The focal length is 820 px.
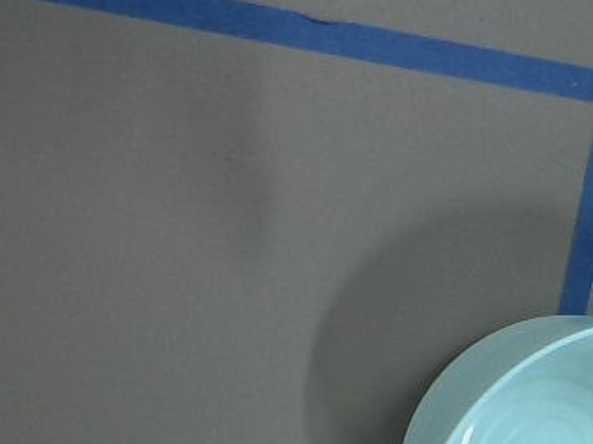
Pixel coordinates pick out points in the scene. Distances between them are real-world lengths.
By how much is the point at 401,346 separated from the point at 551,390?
5.1 cm

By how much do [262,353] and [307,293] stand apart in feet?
0.073

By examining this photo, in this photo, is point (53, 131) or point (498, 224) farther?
point (498, 224)

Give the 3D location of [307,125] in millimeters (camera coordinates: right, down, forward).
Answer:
(3, -28, 233)

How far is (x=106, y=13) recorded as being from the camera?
21.8 cm

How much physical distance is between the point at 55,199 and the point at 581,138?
15.6 cm

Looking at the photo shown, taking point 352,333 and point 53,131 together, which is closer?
point 53,131

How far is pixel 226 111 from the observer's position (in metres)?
0.228

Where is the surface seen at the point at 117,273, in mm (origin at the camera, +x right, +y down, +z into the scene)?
(-50, 15, 231)

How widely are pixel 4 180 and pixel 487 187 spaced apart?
13.8 cm

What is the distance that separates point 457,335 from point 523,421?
0.116 ft

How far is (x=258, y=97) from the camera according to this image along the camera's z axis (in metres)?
0.229

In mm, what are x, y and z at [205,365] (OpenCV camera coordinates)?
(-26, 42, 240)

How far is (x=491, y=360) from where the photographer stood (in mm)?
225

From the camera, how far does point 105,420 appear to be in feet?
0.777

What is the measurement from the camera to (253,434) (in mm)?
246

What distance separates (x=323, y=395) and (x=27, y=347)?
87 millimetres

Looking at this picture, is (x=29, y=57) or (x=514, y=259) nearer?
(x=29, y=57)

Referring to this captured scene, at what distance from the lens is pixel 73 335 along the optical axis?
23.1cm

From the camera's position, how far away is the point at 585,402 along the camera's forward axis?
0.260 m

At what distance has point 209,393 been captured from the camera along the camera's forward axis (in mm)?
241
